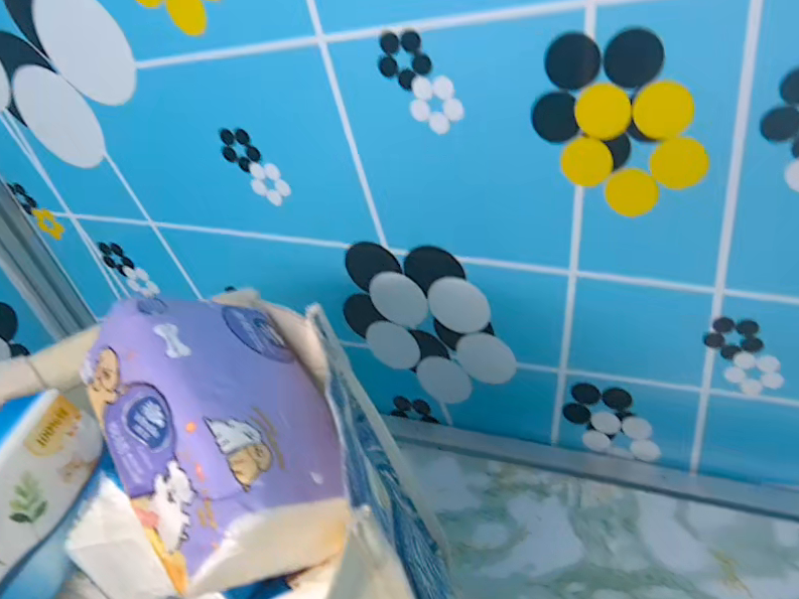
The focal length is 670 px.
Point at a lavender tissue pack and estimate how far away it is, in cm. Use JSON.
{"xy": [221, 439], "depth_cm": 29.7}
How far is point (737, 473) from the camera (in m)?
0.563
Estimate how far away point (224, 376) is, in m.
0.321
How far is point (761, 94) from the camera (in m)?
0.368
